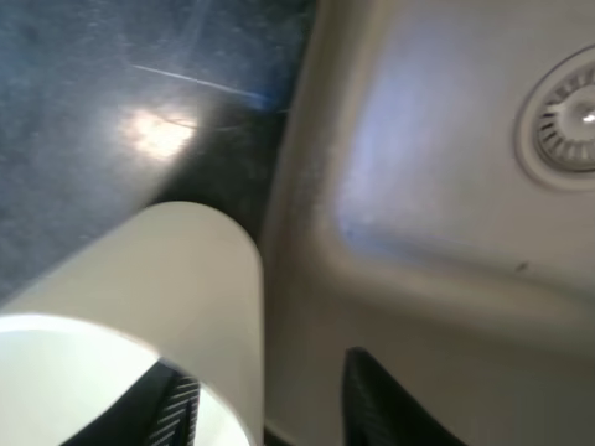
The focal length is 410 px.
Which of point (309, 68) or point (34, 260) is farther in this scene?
point (34, 260)

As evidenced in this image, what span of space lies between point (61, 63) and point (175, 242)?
72 mm

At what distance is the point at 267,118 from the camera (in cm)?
13.5

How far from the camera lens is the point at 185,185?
15.0 centimetres

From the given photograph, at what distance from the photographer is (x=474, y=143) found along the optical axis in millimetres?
136

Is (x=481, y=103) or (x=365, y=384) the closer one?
(x=365, y=384)

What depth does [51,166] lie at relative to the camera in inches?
5.80

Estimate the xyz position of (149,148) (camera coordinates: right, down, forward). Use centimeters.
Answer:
(-5.3, -2.7, 14.3)

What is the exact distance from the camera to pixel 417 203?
0.148 metres

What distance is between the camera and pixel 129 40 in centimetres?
12.5

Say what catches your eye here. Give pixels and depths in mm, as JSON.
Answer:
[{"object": "sink", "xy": [462, 236], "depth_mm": 152}, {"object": "white cup", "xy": [171, 291], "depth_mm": 99}]

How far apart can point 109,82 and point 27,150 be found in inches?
1.77

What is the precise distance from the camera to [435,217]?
5.90 inches

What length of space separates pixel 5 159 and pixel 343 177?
0.128 m

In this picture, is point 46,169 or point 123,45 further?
point 46,169

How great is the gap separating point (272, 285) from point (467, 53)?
0.356ft

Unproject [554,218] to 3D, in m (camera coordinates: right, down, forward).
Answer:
(0.090, -0.001, 0.146)

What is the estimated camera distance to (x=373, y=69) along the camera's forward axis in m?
0.128
